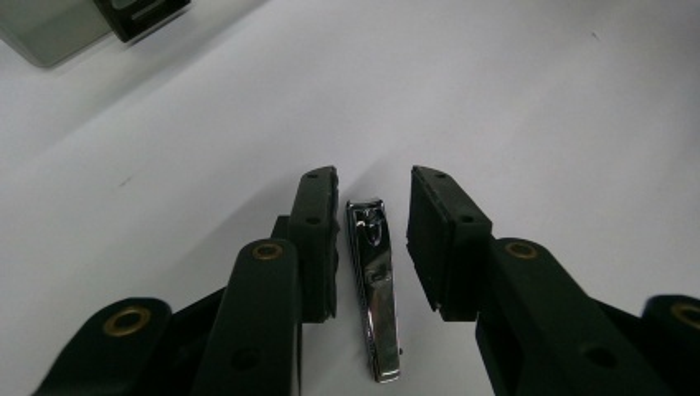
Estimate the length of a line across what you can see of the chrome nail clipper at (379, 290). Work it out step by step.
True span ~ 1.1 cm
Edge pixels: (358, 293), (391, 289)
Apparent span = sqrt((391 - 358)**2 + (293 - 289)**2) = 33 px
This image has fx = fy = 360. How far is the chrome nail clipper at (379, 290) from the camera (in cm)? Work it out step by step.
Distance from the camera = focal length * true span / apparent span = 360 * 1.1 / 33 = 12.0 cm
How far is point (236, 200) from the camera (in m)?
0.117
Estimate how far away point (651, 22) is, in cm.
17.5
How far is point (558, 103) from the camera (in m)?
0.153
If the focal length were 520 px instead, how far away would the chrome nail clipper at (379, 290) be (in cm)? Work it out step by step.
Distance from the camera = focal length * true span / apparent span = 520 * 1.1 / 33 = 17.3 cm
